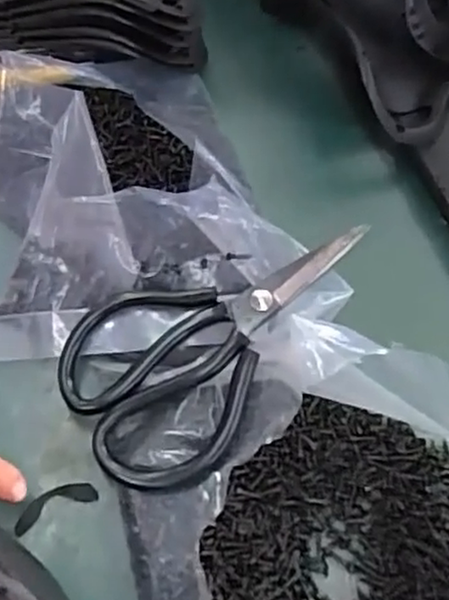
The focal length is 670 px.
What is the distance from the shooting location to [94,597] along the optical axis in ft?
1.210

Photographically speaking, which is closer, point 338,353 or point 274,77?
point 338,353

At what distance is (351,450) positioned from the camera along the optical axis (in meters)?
0.396

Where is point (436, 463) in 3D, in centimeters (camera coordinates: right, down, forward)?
(11.2, 8.4, 39.6)

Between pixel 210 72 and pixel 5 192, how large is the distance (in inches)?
7.42

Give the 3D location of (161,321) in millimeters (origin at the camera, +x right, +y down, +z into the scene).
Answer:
(-37, 11, 397)

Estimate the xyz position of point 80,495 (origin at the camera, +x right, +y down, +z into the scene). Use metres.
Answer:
(-0.078, 0.101, 0.377)

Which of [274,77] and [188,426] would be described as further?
[274,77]

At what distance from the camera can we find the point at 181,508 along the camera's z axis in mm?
361

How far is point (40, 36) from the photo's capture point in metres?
0.453

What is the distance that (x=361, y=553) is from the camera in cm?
38.2

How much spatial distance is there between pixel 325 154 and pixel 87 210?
19.0 centimetres

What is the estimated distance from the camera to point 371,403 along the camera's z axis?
390 mm

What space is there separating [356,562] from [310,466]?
49mm

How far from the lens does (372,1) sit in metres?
0.505

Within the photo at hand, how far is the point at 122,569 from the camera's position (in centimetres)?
37.4

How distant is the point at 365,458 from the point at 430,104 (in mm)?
247

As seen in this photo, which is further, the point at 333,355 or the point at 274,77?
the point at 274,77

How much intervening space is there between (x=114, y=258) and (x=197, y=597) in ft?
0.581

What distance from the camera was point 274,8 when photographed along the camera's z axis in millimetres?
532

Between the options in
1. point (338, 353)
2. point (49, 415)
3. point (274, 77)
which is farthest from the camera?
point (274, 77)

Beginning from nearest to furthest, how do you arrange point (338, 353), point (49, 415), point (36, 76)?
point (338, 353) → point (49, 415) → point (36, 76)

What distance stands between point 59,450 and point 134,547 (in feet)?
0.206
